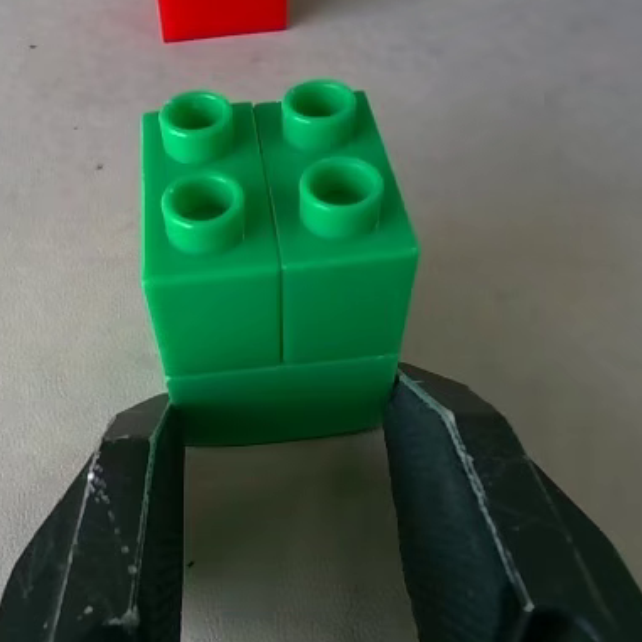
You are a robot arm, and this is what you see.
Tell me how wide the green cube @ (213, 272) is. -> about 0.016m
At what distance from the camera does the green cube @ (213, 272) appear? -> about 0.079m
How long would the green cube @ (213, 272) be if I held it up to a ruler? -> about 0.039m
